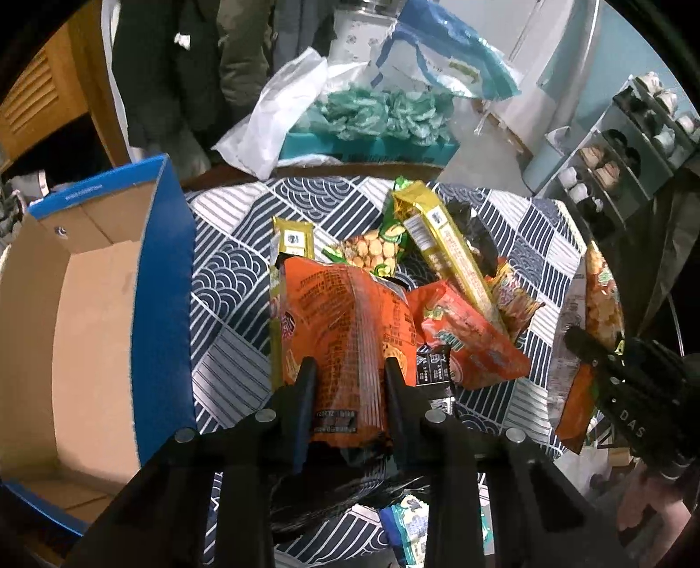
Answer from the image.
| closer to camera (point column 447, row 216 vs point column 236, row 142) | Point column 447, row 216. |
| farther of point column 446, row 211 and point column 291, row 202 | Point column 291, row 202. |
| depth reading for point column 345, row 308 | 136 mm. |
